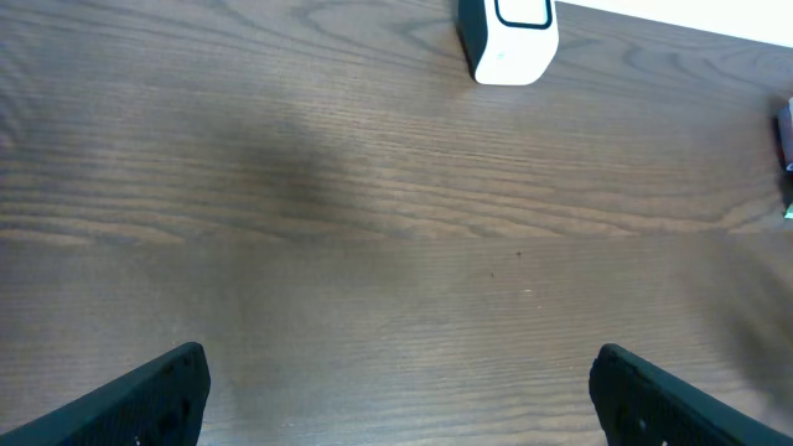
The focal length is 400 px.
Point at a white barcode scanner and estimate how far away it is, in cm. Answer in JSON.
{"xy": [508, 26], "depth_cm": 40.4}
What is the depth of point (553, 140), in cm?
45.5
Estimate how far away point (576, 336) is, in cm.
37.0
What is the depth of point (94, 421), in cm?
6.1
